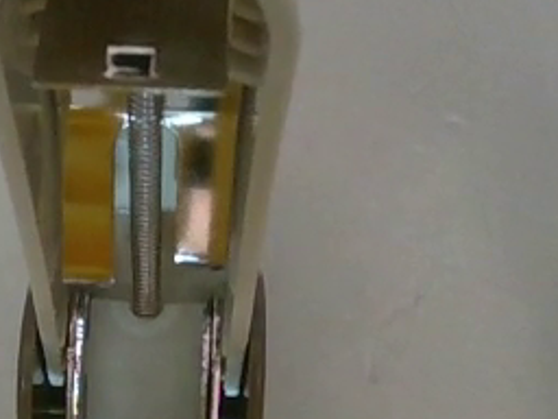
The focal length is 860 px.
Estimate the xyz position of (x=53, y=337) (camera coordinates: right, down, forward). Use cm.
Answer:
(-2.4, 1.4, 8.9)

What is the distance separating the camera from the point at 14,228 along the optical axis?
11.4 cm

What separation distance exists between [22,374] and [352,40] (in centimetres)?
6.4

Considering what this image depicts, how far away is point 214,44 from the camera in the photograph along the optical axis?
58mm

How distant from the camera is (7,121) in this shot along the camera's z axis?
6.3cm

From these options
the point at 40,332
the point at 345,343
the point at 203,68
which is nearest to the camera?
the point at 203,68

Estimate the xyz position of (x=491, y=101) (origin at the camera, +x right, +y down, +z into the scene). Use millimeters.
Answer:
(29, -15, 124)

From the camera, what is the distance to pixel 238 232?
81 millimetres

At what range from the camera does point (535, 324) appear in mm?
122

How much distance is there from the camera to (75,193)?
0.080 meters

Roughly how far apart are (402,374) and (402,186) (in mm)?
25

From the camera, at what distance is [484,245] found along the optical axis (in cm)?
12.2

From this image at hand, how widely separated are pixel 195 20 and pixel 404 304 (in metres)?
0.071

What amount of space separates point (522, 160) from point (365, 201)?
0.022 meters

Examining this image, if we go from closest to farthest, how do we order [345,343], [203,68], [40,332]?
[203,68] < [40,332] < [345,343]

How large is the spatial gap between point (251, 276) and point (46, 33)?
1.47 inches

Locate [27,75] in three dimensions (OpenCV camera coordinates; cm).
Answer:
(-1.9, -1.0, 6.3)

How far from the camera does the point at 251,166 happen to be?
72mm

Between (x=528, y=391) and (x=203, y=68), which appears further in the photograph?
(x=528, y=391)

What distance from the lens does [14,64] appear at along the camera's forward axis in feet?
0.198

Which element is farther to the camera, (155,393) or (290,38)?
(155,393)

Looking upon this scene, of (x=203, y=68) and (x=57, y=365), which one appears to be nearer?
(x=203, y=68)
